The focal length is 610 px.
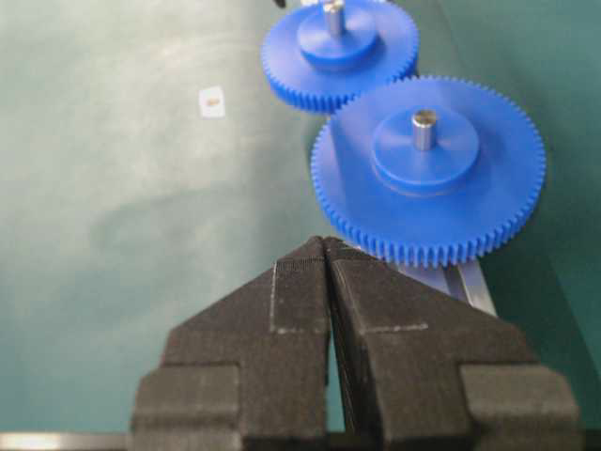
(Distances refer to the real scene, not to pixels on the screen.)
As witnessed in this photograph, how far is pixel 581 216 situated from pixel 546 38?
0.483 ft

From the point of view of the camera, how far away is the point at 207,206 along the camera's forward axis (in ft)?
1.257

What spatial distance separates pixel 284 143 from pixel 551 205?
0.168m

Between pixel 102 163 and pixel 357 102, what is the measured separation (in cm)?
18.5

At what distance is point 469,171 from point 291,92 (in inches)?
4.79

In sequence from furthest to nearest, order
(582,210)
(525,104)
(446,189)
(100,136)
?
1. (100,136)
2. (525,104)
3. (582,210)
4. (446,189)

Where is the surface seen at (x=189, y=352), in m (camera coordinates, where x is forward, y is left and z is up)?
(0.091, 0.016, -0.018)

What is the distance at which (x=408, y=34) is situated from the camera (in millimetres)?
376

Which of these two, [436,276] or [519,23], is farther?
[519,23]

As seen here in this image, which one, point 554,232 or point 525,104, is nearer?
point 554,232

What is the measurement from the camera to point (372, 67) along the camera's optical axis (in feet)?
1.199

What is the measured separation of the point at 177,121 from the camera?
430 millimetres

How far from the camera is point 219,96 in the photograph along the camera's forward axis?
43.8cm

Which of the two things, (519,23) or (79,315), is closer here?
(79,315)

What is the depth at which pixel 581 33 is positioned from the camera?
412 mm

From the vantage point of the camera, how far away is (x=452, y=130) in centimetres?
31.4

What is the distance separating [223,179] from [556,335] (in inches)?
8.48

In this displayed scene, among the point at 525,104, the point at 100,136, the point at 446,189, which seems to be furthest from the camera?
the point at 100,136

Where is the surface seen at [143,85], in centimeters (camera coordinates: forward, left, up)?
(46.0, 11.6, 11.3)

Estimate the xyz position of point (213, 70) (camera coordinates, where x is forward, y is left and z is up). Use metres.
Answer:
(0.454, 0.062, 0.122)

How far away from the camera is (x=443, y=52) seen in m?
0.423

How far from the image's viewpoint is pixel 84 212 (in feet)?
1.306

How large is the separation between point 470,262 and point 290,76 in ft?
0.511
